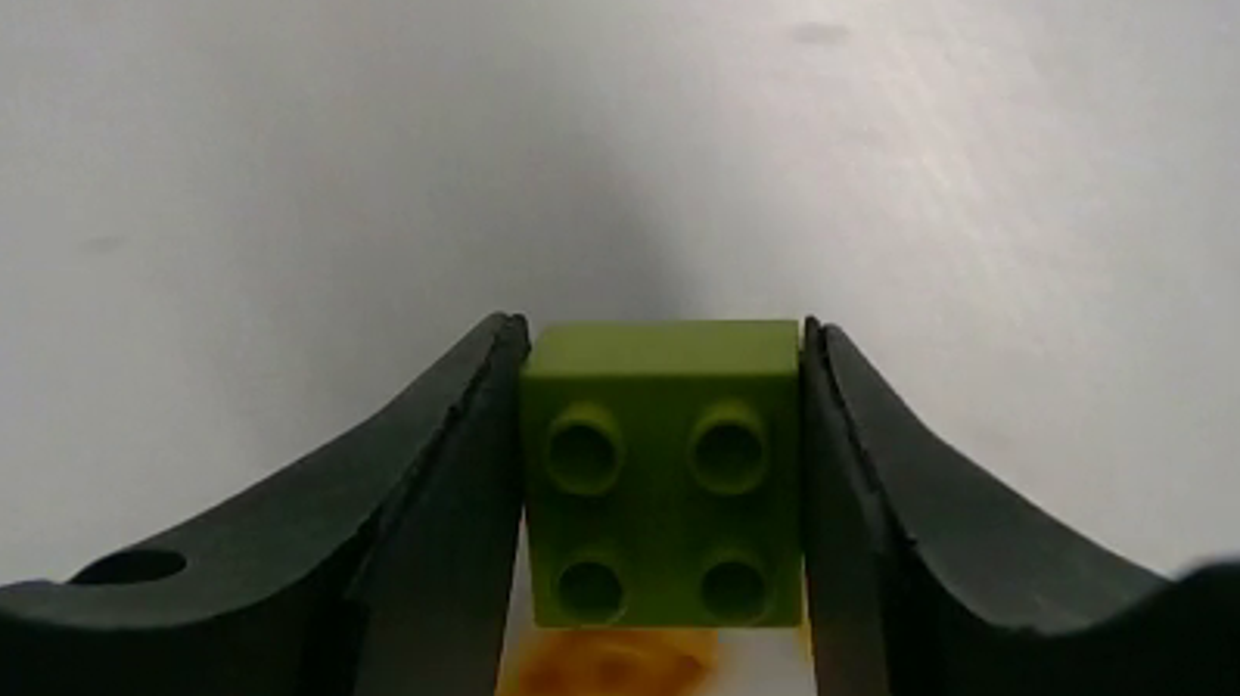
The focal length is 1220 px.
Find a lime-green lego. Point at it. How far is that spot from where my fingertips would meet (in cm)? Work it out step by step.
Where the fingertips would meet: at (667, 349), depth ~ 14.9 cm
Lime-green lego: at (660, 430), depth ~ 12.9 cm
Ahead = object depth - fingertip depth = 12.9 - 14.9 = -2.0 cm
Right of the fingertips ~ 0.0 cm
Down from the fingertips ~ 0.6 cm
Distance = sqrt(ahead**2 + right**2 + down**2) = sqrt((-2.0)**2 + 0.0**2 + 0.6**2) = 2.1 cm
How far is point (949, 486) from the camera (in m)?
0.094
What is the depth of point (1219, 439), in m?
0.248
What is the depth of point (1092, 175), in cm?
24.5
